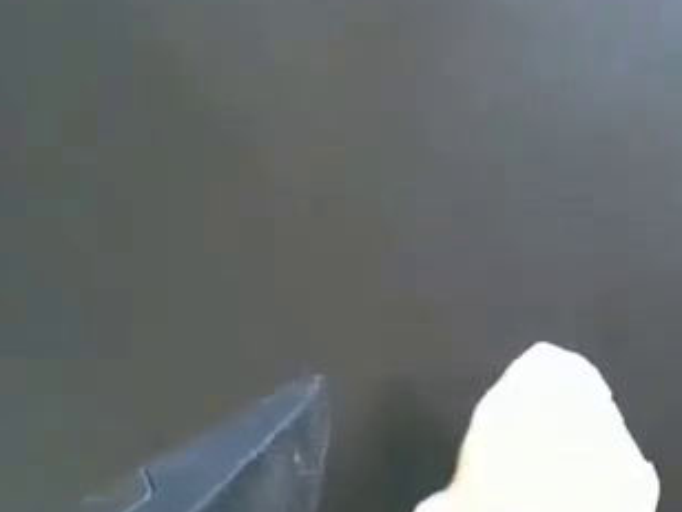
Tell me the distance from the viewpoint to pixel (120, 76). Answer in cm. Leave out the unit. 17.0
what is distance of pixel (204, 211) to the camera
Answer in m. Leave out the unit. 0.158
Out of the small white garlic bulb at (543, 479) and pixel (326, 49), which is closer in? small white garlic bulb at (543, 479)
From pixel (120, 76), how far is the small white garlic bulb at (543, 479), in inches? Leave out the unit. 4.9
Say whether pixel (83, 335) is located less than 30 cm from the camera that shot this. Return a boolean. True
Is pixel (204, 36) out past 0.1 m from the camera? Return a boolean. True
